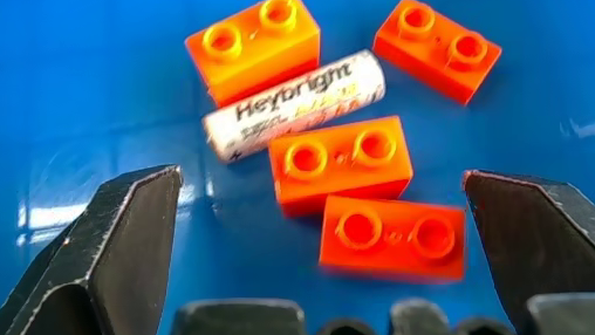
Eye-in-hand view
[request] What's the minimum gripper opening that fits around the orange toy brick at column 426, row 43? (in cm) Round it.
[reply] 2 centimetres
[request] What is the real-world size of the orange toy brick at column 426, row 43 at its longest? (in cm) Round it.
[reply] 3 centimetres
[request] Please compute the straight-line distance between the orange toy brick at column 426, row 43 and the battery at column 337, row 89. (in cm) Round it.
[reply] 3 centimetres
